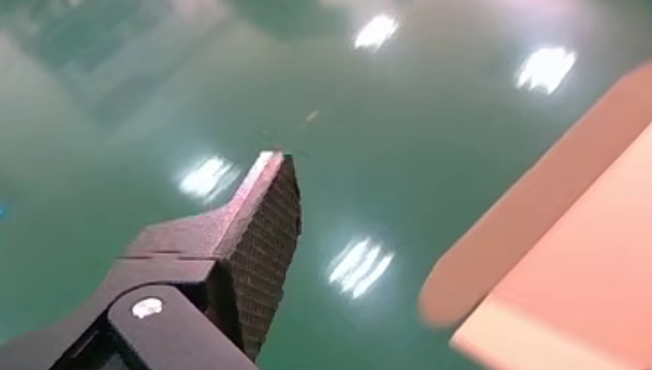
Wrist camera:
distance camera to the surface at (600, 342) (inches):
18.4
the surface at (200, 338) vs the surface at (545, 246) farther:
surface at (545, 246)
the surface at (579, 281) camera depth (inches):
20.6
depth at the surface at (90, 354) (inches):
4.6
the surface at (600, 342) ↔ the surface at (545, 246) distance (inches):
4.6
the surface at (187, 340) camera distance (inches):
4.3
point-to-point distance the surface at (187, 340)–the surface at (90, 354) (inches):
0.6
